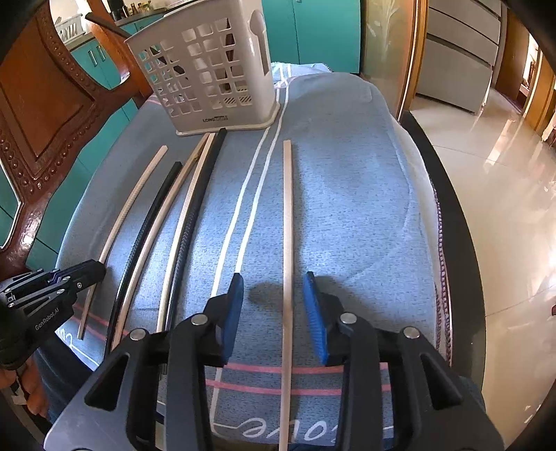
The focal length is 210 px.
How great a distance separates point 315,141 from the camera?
0.612 feet

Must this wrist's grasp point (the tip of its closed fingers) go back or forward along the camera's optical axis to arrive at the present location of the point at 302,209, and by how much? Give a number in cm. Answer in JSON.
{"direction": "forward", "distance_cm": 2.5}

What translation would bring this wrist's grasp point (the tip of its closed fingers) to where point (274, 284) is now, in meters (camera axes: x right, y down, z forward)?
(-0.001, 0.001, 0.001)

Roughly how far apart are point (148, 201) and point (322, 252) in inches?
6.79

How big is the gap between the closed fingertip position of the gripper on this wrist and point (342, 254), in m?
0.045

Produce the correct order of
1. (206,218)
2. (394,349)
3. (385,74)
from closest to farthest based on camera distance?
(394,349) < (206,218) < (385,74)

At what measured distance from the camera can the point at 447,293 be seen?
109 mm

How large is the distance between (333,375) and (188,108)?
0.922ft

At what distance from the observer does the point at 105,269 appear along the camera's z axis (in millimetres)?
153

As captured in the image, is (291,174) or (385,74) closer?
(291,174)

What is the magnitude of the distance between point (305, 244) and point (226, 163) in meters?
0.114

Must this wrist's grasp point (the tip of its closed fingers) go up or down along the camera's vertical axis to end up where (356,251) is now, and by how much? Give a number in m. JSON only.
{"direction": "up", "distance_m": 0.020}

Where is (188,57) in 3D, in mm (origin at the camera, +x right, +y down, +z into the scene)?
(-83, -162, 146)

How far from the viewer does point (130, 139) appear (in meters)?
0.240

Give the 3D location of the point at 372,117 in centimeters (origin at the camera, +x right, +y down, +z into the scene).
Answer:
(10.3, -11.4, 18.9)

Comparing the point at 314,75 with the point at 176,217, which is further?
the point at 314,75

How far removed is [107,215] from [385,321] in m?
0.278

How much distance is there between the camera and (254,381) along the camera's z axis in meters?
0.100

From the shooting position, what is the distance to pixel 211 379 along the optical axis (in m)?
0.102

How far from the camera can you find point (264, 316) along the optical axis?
0.395 feet

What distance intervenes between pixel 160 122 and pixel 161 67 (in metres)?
0.129

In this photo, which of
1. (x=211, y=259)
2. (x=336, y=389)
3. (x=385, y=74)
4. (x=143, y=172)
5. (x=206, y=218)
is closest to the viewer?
(x=336, y=389)

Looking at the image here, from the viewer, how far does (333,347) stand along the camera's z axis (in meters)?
0.065

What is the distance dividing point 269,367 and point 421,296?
0.101 meters

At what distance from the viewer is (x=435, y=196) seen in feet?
0.498

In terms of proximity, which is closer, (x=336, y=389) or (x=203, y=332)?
(x=203, y=332)

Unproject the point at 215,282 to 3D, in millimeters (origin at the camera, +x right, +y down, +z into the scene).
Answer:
(-39, 38, 136)
